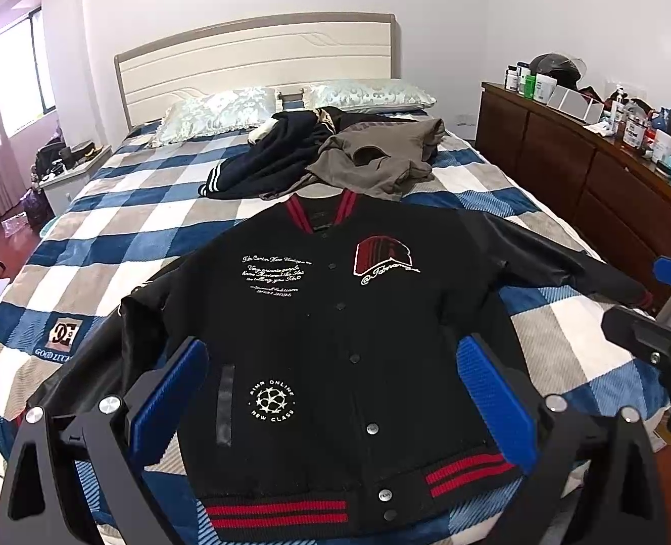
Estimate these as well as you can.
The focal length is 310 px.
1. Does the headboard at (x=258, y=62) sit beyond the 3 meters mark from the camera?
(A) Yes
(B) No
B
2. What's the 3D distance the spot at (x=228, y=71) to the headboard at (x=258, y=62)? No need to be exact.
0.2 meters.
3. Work out which of the bed at (x=96, y=254) and the spot at (x=382, y=47) is closer to the camera.
(A) the bed at (x=96, y=254)
(B) the spot at (x=382, y=47)
A
4. What distance is the spot at (x=130, y=330) from the camera at?
(A) 1.1 meters
(B) 1.8 meters
(C) 0.4 meters
(D) 0.6 meters
C
